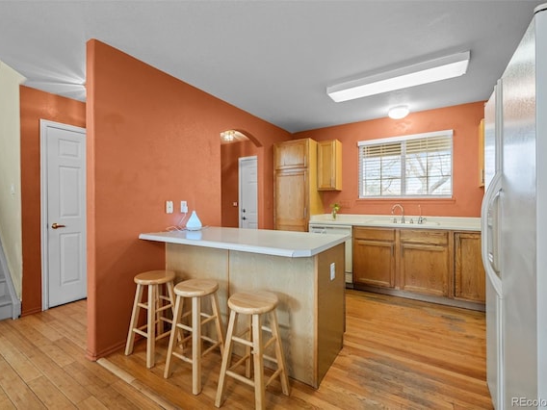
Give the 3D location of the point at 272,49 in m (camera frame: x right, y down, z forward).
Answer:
(-0.02, -1.36, 2.24)

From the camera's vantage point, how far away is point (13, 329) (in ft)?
7.88

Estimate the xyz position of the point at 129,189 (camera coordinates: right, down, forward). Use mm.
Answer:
(-1275, -141, 2218)

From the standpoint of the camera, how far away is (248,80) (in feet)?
9.24

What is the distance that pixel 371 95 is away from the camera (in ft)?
10.4

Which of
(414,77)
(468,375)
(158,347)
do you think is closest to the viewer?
(468,375)

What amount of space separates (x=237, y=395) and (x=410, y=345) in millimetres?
1521

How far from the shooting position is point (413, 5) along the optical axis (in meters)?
1.77

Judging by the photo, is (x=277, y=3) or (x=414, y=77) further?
(x=414, y=77)

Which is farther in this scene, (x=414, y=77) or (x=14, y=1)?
(x=414, y=77)

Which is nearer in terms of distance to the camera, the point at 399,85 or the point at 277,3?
the point at 277,3

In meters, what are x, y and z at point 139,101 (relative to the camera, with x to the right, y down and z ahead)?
(-1.24, -0.95, 2.31)

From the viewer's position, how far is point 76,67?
2435 mm

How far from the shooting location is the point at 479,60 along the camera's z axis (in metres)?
2.45

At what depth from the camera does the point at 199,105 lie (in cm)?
296

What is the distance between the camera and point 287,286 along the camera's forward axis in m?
1.81

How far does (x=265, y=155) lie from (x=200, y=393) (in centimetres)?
336

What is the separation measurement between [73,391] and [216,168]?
2324 millimetres

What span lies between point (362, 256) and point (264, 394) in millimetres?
2458

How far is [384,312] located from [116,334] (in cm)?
268

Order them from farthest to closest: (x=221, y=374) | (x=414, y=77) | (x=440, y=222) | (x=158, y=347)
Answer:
1. (x=440, y=222)
2. (x=414, y=77)
3. (x=158, y=347)
4. (x=221, y=374)

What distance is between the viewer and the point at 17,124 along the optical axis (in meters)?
2.72

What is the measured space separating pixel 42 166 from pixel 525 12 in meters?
4.61
